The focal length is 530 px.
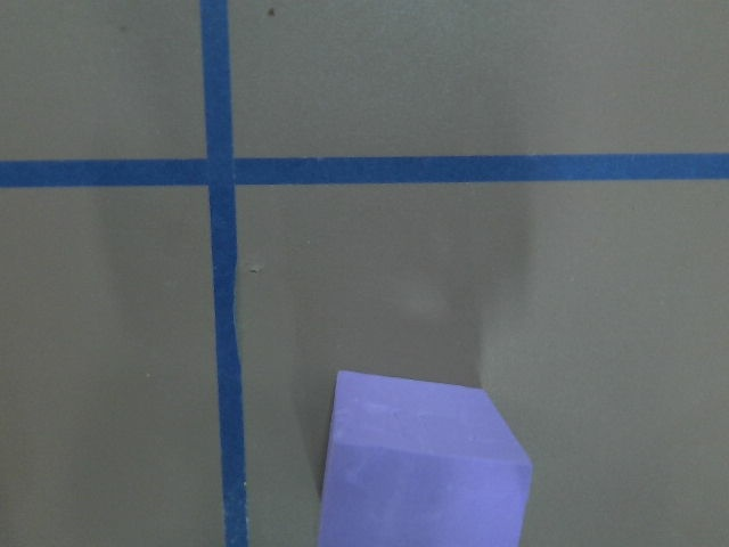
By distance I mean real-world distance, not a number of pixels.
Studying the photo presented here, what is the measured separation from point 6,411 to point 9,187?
0.295ft

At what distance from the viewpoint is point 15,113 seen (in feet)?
0.631

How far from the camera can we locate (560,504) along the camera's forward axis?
222 millimetres

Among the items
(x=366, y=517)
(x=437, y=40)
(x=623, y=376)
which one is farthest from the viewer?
(x=623, y=376)

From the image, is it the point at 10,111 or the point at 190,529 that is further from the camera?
the point at 190,529

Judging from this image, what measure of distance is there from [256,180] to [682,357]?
0.602 ft

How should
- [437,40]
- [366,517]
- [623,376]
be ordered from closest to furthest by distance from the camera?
[366,517] → [437,40] → [623,376]

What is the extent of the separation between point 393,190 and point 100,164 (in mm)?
110

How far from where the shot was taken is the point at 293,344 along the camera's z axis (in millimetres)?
209

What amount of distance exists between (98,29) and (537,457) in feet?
0.776

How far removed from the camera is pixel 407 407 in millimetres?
183

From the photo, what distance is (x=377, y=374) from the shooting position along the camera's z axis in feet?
0.694

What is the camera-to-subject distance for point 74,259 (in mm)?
202

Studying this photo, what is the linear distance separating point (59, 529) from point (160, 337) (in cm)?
9.6

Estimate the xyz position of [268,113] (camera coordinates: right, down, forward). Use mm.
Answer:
(-36, -58, 194)

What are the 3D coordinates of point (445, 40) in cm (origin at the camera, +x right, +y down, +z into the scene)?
(3.0, -8.4, 19.1)

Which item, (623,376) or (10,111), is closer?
(10,111)

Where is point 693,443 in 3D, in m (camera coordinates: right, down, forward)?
(0.137, 0.072, 0.218)

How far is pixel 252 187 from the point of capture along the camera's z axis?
0.198m

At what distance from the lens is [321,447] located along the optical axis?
216 mm

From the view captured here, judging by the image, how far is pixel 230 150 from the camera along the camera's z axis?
0.644 ft

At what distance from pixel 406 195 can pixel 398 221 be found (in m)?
0.010
